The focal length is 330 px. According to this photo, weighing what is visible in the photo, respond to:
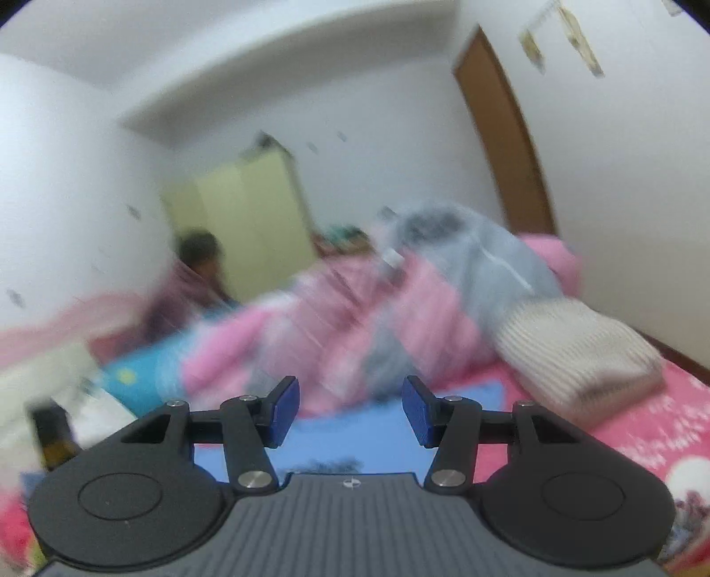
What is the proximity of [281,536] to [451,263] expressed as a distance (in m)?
0.819

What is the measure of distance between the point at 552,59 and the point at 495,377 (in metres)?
1.538

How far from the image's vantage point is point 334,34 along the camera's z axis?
2022 mm

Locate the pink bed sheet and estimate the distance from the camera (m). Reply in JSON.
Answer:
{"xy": [621, 426], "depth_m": 0.382}

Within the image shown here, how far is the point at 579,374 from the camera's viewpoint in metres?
0.419

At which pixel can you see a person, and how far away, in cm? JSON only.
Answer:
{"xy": [195, 275], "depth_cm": 127.8}

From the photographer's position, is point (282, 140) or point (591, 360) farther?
point (282, 140)

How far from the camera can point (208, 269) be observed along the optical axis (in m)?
1.302

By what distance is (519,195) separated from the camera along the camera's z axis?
6.823 ft

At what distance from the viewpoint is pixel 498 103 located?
5.889 feet

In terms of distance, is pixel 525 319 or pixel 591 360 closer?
pixel 591 360

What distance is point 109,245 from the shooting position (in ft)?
5.191

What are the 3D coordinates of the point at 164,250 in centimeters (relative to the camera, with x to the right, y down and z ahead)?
(-133.4, -39.4, 209.8)

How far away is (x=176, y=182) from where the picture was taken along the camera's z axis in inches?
98.36

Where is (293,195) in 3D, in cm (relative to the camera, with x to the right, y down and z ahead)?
(-40.7, -77.1, 223.1)

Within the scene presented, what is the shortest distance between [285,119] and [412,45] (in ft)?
4.262

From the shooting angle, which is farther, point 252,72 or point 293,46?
point 252,72

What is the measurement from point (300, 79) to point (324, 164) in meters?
0.837

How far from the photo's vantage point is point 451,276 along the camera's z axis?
78.6 cm
